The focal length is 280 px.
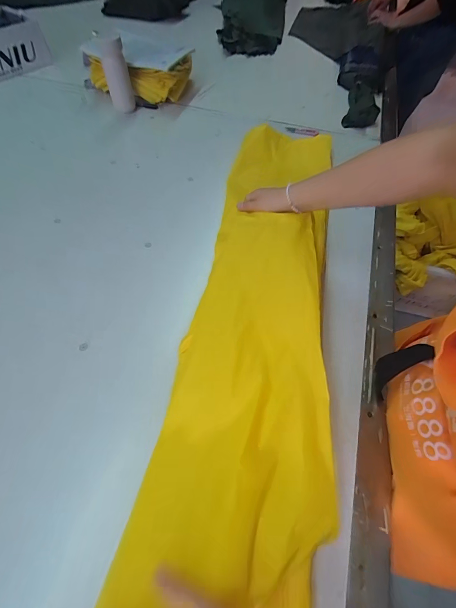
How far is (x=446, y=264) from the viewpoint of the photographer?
1147 millimetres

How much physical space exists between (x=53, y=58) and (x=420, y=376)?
4.722 ft

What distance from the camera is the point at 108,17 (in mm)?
1368

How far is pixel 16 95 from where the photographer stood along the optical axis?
0.95m

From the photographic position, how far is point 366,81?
975 millimetres

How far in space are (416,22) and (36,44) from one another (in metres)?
1.66

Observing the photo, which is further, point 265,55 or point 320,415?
point 265,55

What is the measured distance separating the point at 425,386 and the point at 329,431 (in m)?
0.13

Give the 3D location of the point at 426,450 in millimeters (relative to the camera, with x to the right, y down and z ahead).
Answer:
(224, 165, 321)

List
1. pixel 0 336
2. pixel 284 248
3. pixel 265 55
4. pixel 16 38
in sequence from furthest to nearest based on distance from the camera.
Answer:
pixel 265 55 > pixel 16 38 > pixel 0 336 > pixel 284 248

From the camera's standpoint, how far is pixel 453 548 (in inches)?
12.33

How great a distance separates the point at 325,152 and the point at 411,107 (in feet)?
4.06

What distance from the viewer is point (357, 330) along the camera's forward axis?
1.662ft

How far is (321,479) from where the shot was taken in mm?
310

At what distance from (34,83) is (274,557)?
1.43m

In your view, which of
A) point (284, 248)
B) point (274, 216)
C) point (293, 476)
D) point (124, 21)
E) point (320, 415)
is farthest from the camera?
point (124, 21)

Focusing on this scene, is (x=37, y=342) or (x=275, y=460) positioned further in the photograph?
(x=37, y=342)

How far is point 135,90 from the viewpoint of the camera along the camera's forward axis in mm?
848

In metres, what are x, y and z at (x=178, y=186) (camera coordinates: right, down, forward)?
(-0.147, -0.348, 0.840)

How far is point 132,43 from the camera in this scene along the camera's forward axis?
3.110ft

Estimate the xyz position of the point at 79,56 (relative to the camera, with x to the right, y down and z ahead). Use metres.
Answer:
(-0.521, -0.867, 0.998)

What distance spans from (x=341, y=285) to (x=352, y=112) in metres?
0.65

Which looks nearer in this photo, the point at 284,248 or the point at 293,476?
the point at 293,476
